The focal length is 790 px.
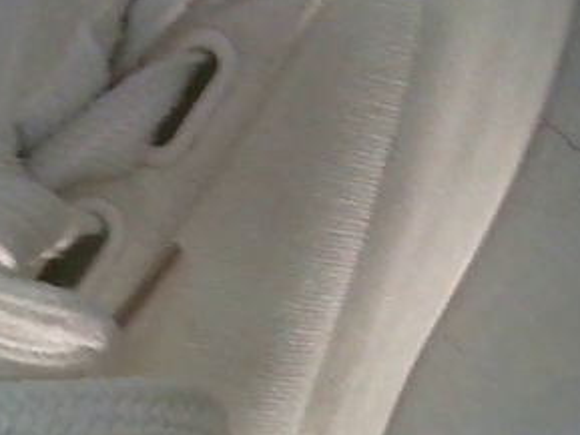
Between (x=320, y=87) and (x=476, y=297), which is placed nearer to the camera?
(x=320, y=87)

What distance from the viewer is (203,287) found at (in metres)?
0.125

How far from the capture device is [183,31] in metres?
0.127

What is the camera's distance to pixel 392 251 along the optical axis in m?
0.129

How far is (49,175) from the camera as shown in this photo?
0.116 meters

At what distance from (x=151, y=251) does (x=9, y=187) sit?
0.098ft

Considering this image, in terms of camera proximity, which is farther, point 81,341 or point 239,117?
point 239,117

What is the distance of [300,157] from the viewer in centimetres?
12.5

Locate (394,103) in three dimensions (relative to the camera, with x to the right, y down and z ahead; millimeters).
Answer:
(16, -18, 124)

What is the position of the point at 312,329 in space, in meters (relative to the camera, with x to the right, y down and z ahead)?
(0.003, 0.018, 0.127)

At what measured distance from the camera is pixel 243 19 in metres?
0.126

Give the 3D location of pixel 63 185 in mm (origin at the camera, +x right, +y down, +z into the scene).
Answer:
(-35, -5, 118)

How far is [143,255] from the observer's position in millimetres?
125

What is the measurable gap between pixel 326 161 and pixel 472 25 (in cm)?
3.0

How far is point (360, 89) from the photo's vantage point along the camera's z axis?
0.405 ft

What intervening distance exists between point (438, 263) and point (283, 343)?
3.4cm

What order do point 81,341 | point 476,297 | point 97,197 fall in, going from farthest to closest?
1. point 476,297
2. point 97,197
3. point 81,341

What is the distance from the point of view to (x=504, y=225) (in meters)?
0.159

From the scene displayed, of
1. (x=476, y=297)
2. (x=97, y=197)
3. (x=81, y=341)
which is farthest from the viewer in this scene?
(x=476, y=297)

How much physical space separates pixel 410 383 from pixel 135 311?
7.1 centimetres

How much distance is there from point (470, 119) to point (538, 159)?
0.106 ft

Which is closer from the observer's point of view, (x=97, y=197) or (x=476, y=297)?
(x=97, y=197)
